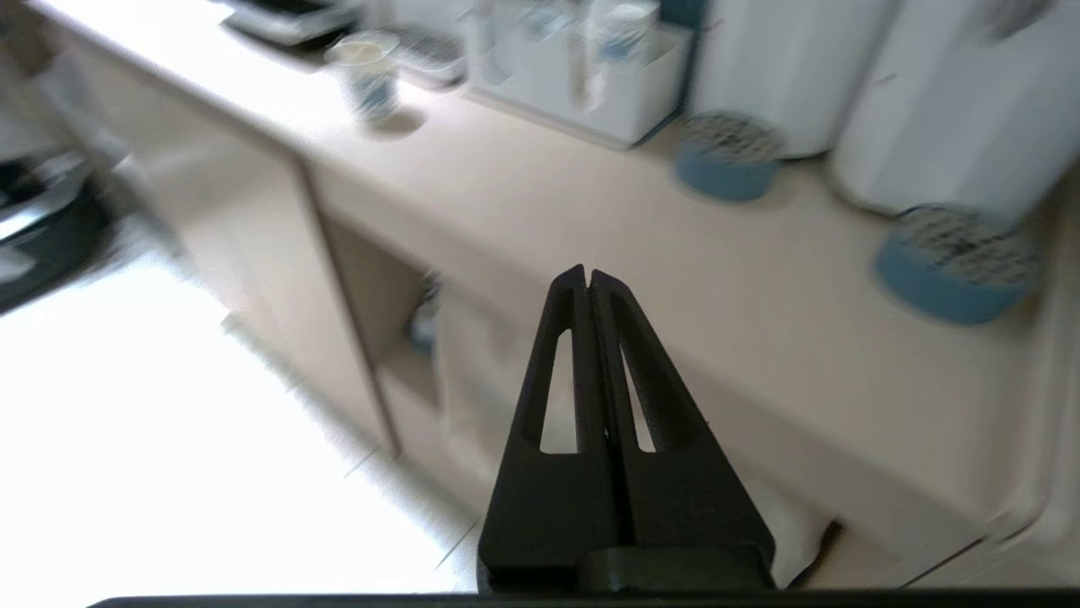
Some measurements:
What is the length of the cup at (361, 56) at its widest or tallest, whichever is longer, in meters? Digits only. 0.112
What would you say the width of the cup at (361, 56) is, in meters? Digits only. 0.071
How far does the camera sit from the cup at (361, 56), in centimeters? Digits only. 69.6
